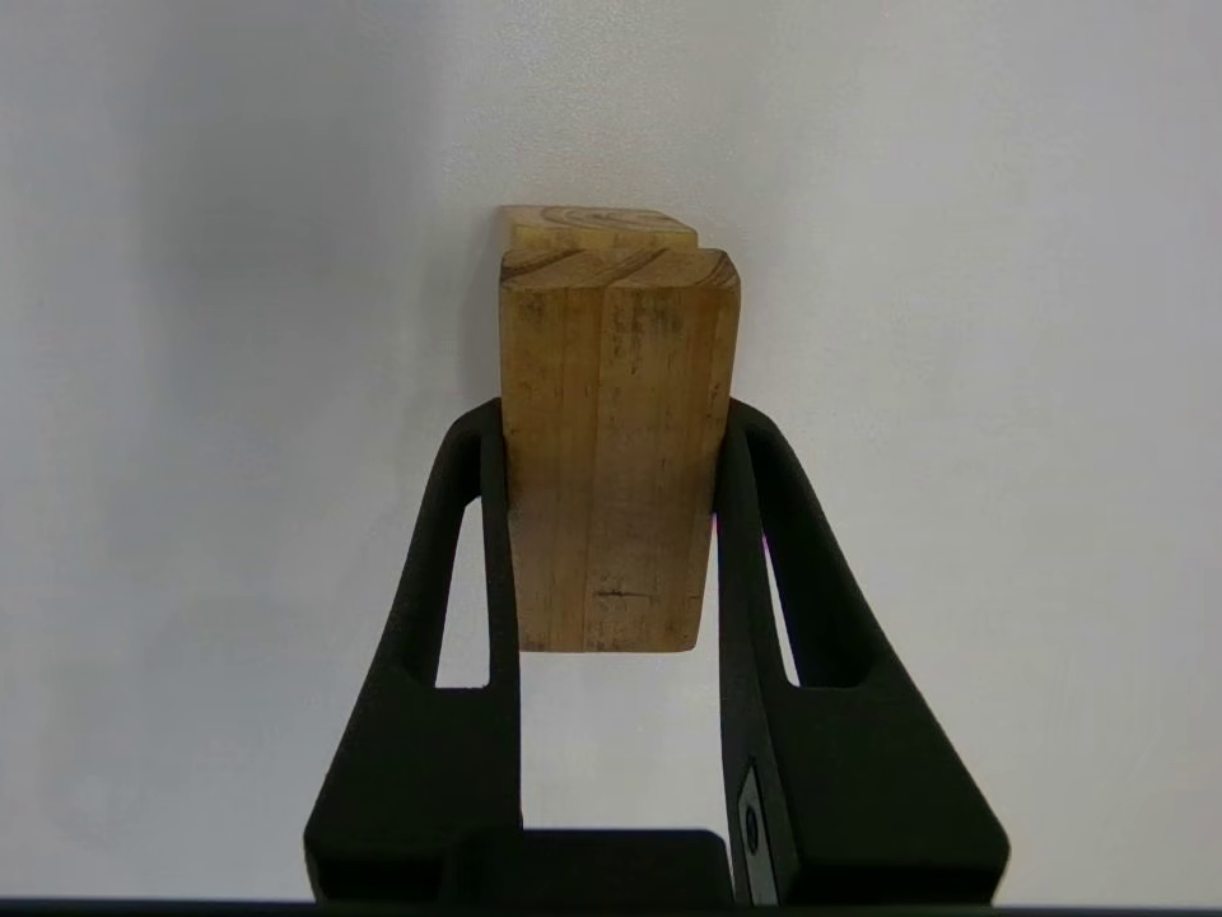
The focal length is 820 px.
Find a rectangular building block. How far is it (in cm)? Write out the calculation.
Pixel: (611, 459)
Opposite edges: (504, 428), (725, 431)
Size in the image = √((725 - 504)² + (431 - 428)²) = 221 px
Physical size ≈ 3.7 cm
Depth = focal length × physical size / size in the image = 820 × 3.7 / 221 = 13.7 cm
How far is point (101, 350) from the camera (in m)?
0.175
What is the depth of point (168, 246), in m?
0.169
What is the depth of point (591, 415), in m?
0.136
